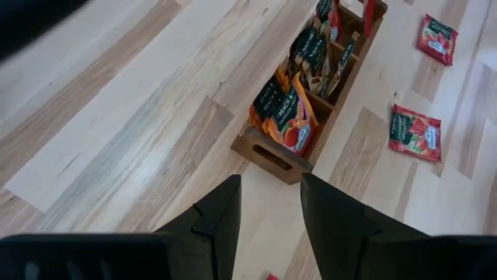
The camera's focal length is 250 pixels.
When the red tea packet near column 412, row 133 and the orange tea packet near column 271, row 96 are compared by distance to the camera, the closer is the orange tea packet.
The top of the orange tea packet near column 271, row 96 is 7 centimetres above the tabletop.
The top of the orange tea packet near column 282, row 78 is 6 centimetres above the tabletop.
